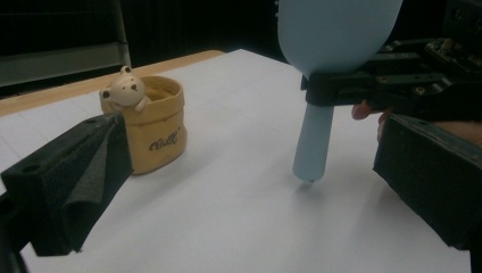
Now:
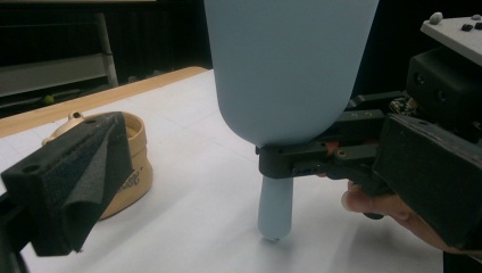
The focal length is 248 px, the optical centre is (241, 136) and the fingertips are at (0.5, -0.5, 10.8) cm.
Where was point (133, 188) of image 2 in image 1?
[172, 146]
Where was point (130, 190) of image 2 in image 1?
[169, 147]
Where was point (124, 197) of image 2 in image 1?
[164, 153]
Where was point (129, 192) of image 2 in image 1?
[168, 149]
